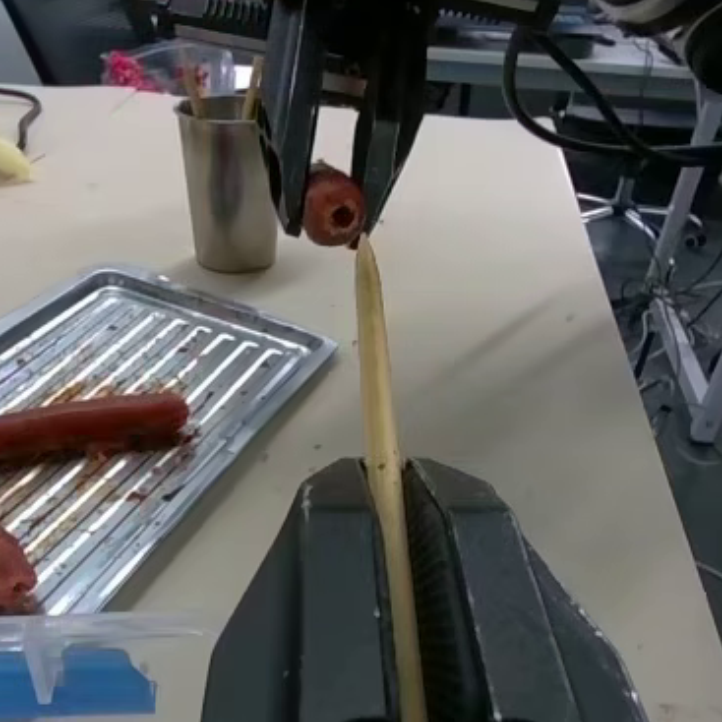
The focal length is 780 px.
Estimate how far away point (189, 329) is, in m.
0.37
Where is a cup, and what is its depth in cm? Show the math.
Location: (225, 174)
Edge pixels: (216, 97), (240, 271)
Size in the image = sqrt((240 - 216)^2 + (271 - 97)^2) = 176 px
Real size ≈ 9.7 cm
Distance = focal length * real size / size in the image = 780 * 9.7 / 176 = 43.0 cm
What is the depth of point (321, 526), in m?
0.08
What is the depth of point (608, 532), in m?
0.27
